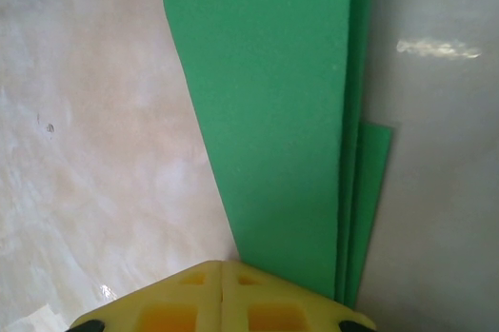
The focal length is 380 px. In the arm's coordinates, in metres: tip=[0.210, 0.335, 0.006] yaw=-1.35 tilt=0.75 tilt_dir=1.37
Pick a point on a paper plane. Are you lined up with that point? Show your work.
Paper plane: pixel (269, 77)
Going straight down, the gripper lands at: (230, 276)
Gap right in the image ≈ 0.016 m
Gap up in the image ≈ 0.051 m
Image right, in the arm's axes = (cos(yaw), sin(yaw)) = (cos(-1.35), sin(-1.35)) = (0.219, -0.976)
Image up, in the arm's axes = (-sin(yaw), cos(yaw)) = (0.976, 0.219)
Move = gap right × image right + gap up × image up = 0.016 × (0.219, -0.976) + 0.051 × (0.976, 0.219) = (0.053, -0.004) m
Target = tip + move = (0.210, 0.335) + (0.053, -0.004) = (0.263, 0.331) m
Distance to move = √(0.053² + (-0.004)²) = 0.053 m
Lined up (within 0.02 m)? 0.053 ≥ 0.02, so no
